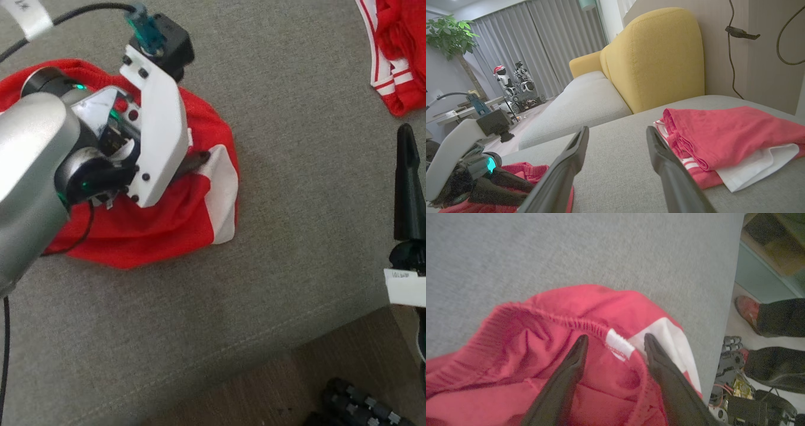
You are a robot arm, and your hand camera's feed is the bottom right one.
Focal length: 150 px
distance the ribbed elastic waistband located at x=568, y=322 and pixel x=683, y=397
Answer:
Roughly 82 millimeters.
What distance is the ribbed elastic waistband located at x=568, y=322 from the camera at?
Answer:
Roughly 102 millimeters.
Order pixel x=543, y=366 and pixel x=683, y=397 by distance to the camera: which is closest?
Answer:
Pixel x=683, y=397.
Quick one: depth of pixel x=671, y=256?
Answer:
Roughly 167 millimeters.
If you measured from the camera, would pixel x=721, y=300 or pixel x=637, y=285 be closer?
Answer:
Pixel x=637, y=285.
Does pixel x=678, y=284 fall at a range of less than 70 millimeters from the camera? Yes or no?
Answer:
No.
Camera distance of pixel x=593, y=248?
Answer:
Roughly 132 millimeters.
